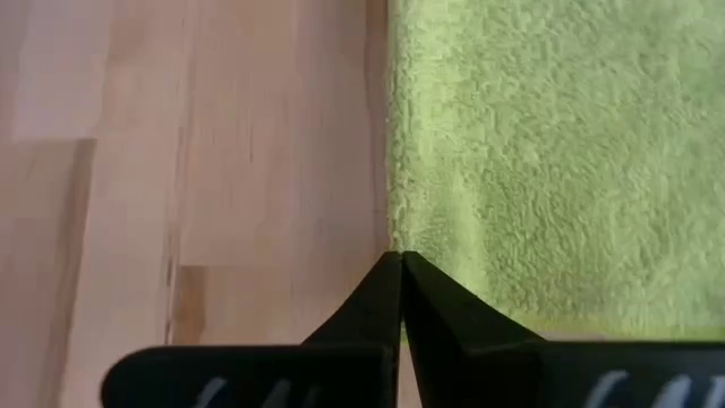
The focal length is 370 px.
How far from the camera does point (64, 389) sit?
14.6 centimetres

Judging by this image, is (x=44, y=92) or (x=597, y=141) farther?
(x=44, y=92)

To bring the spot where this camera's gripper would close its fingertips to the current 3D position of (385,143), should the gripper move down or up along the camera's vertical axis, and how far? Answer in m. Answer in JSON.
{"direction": "up", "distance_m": 0.044}

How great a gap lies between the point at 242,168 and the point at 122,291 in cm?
7.1

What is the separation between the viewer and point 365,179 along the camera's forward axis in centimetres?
15.0

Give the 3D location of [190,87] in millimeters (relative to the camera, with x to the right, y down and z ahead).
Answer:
(-79, -53, 163)

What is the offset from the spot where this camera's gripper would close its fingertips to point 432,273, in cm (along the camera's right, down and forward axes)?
(0.5, -0.2, -2.0)

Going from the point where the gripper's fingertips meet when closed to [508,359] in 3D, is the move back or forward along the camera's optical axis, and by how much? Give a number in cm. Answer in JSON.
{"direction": "back", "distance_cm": 6.6}

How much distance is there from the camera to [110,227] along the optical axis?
15.6cm

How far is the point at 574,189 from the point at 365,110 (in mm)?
89

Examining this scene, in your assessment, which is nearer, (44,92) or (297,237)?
(297,237)

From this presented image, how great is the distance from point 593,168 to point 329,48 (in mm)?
119

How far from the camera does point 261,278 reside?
0.147 m

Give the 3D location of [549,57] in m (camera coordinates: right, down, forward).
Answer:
(0.074, -0.061, 0.148)

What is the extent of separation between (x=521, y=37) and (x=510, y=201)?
0.068m

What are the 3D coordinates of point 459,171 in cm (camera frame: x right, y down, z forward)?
(3.6, -1.3, 14.3)

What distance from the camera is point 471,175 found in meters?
0.143

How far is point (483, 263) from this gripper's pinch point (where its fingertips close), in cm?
4.4

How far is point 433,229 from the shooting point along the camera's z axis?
0.457ft

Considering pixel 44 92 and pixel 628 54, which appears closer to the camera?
pixel 628 54

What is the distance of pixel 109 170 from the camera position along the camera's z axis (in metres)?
0.160

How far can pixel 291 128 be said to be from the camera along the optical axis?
0.156 meters

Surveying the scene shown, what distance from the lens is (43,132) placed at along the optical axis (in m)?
0.166

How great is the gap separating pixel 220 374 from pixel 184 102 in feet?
0.513

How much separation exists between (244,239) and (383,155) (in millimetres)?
66
